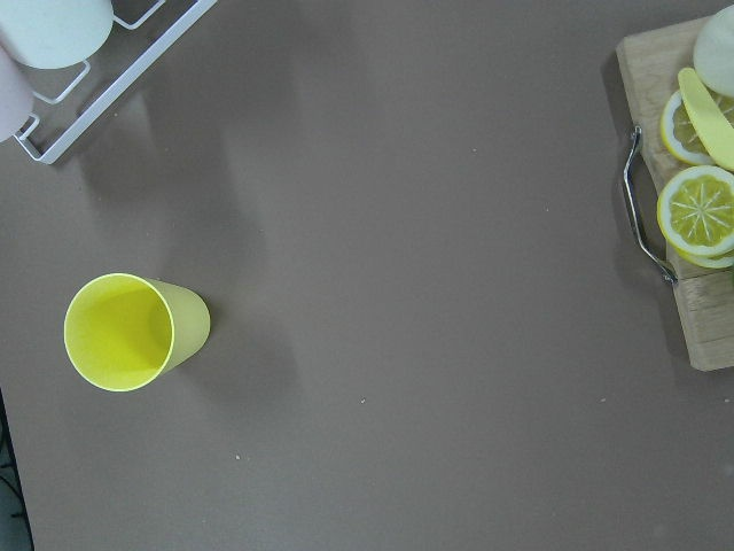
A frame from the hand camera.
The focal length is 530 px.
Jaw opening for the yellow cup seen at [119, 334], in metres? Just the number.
0.087
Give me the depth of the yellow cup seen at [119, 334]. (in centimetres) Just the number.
37.2
